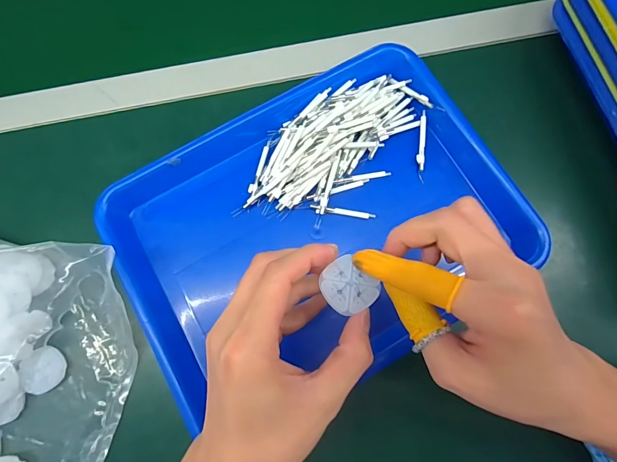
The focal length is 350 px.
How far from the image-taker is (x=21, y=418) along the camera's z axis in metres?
0.292

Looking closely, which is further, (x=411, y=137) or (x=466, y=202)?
(x=411, y=137)

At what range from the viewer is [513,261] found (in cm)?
18.3

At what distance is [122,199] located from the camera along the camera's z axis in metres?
0.299

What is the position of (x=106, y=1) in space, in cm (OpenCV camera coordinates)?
(-39.5, -45.0, 68.0)

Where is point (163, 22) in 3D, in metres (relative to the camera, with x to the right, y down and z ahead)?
(-0.345, -0.498, 0.826)

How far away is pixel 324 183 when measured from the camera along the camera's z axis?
12.30 inches

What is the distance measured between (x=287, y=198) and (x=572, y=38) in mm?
303

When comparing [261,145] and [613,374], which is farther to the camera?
[261,145]

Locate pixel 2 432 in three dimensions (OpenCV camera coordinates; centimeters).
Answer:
(-25.4, 16.7, 28.7)

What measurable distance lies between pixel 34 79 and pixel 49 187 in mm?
419

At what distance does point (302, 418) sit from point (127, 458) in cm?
19.5

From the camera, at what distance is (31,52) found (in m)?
0.597

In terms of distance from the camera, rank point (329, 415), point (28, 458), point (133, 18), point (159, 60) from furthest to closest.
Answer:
point (159, 60)
point (133, 18)
point (28, 458)
point (329, 415)

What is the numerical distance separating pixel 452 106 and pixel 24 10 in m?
0.704

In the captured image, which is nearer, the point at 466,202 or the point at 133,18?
the point at 466,202

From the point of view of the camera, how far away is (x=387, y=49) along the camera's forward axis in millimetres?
325

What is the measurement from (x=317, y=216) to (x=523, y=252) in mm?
182

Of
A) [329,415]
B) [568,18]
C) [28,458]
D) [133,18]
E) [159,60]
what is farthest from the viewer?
[159,60]

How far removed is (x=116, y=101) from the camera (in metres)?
0.352

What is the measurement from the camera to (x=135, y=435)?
291 mm

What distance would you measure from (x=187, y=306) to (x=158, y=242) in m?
0.065

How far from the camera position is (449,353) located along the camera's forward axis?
19.1 cm
